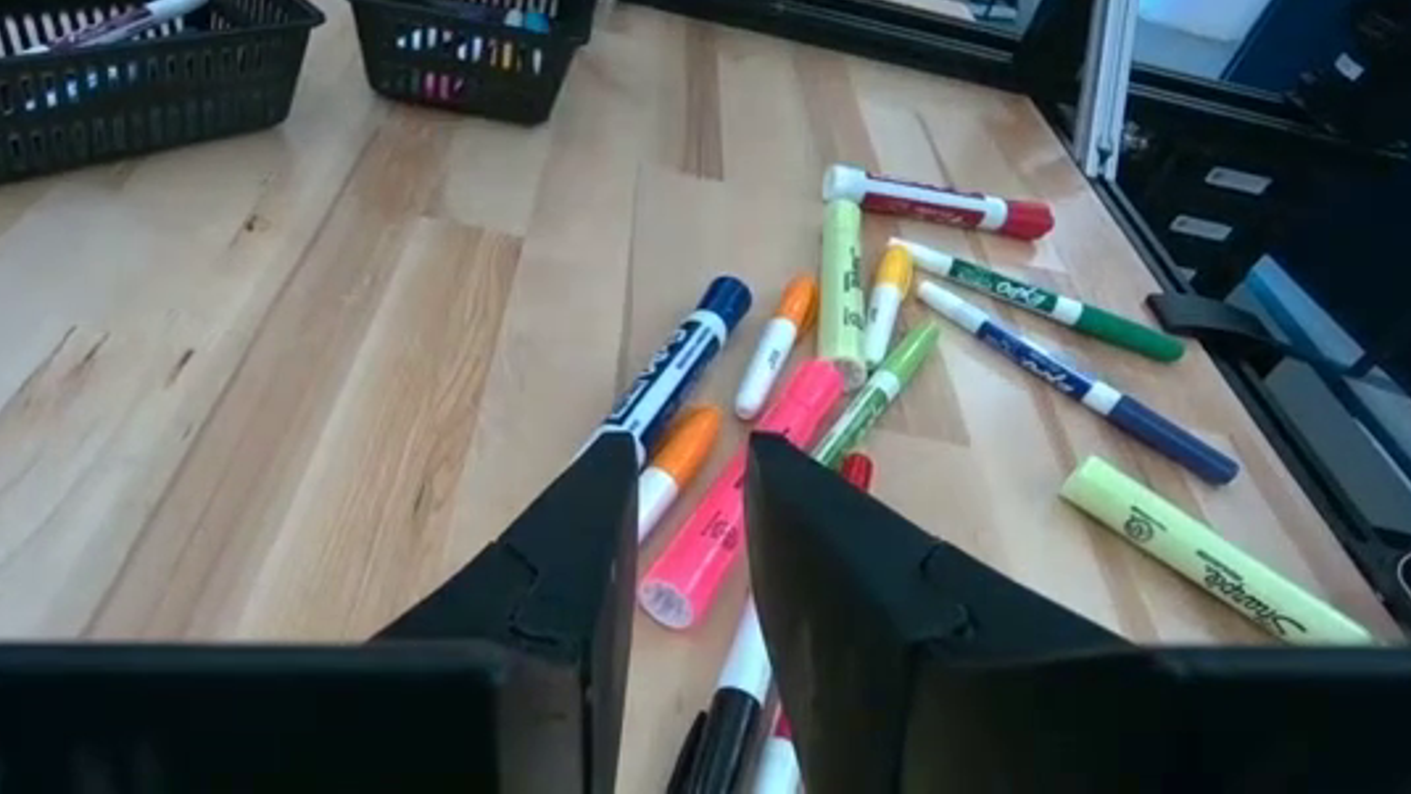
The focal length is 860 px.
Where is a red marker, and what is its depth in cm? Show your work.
Location: (1019, 217)
Endpoints: (823, 182), (1052, 224)
Size in pixels = √((1052 - 823)² + (224 - 182)²) = 233 px
Actual size ≈ 12.1 cm
Depth = focal length × actual size / size in pixels = 860 × 12.1 / 233 = 44.7 cm
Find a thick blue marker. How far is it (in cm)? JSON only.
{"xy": [1119, 407], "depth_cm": 33.2}
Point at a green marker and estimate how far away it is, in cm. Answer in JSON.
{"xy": [1082, 317], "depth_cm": 37.8}
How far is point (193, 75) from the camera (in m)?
0.329
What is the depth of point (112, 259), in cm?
29.5
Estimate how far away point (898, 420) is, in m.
0.313
